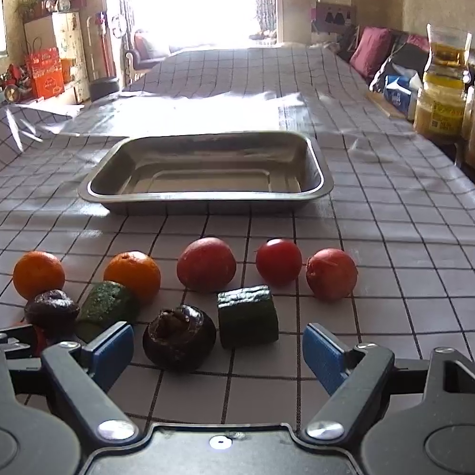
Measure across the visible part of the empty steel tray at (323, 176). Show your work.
Real span ≈ 25.1 cm
Edges: (86, 179), (328, 168)
Span in pixels = √((328 − 86)² + (179 − 168)²) = 242 px
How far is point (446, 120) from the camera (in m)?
0.463
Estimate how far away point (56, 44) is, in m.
3.308
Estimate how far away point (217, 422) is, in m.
0.175
